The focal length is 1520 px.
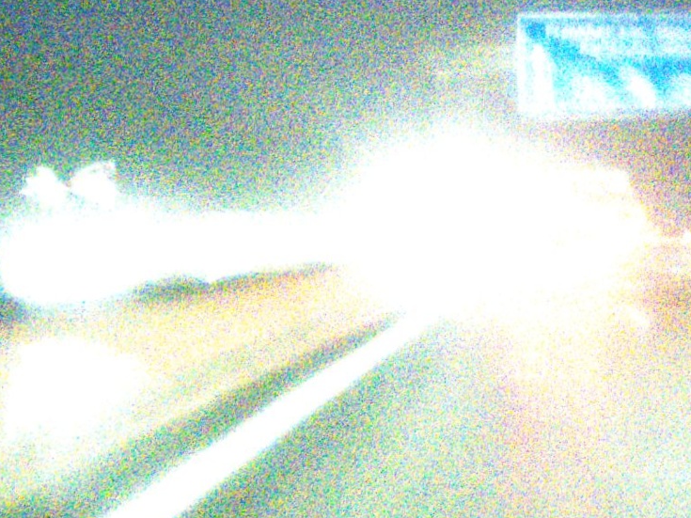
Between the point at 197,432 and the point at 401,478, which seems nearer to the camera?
the point at 401,478

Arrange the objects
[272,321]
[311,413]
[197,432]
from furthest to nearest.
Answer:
[272,321] > [311,413] > [197,432]

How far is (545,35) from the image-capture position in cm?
5710

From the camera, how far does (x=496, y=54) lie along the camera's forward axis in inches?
2270

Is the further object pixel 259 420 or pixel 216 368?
pixel 216 368

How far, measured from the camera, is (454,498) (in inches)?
360

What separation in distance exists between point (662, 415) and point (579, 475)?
334cm

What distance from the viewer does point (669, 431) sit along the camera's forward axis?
476 inches

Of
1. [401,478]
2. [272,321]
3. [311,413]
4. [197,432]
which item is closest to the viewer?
[401,478]

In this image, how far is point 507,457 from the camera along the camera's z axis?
10.6 metres

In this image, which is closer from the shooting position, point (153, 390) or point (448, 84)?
point (153, 390)

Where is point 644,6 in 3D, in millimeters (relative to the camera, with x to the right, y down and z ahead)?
(11253, -9139, 56519)

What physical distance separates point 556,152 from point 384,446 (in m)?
46.8

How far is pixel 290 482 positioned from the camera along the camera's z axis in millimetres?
9841

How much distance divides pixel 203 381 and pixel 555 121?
1742 inches

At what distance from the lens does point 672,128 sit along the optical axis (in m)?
56.7

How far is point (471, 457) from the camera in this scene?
10550mm

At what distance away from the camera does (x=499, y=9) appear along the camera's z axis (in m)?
57.1

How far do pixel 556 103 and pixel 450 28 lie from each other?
4.83 m

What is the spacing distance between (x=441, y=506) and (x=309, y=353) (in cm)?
1096

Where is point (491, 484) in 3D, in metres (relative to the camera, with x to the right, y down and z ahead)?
(0.91, 1.35, 9.53)

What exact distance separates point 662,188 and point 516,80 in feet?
22.3

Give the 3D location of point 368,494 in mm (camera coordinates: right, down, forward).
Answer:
(141, 1346, 9203)
